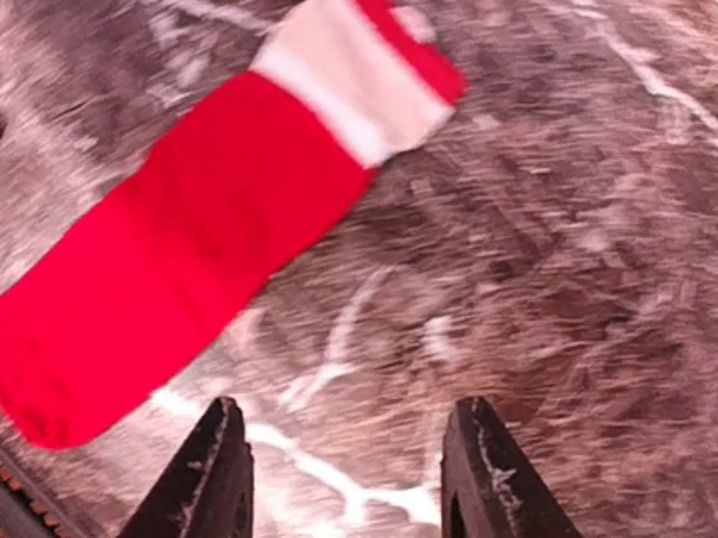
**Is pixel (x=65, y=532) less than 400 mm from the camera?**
yes

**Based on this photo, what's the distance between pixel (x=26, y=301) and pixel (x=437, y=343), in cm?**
about 18.5 cm

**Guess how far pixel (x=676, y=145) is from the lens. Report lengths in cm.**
about 23.9 cm

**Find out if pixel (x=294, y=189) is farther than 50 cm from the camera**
no

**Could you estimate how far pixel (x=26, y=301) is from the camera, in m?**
about 0.238 m

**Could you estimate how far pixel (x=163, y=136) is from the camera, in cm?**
about 24.2 cm

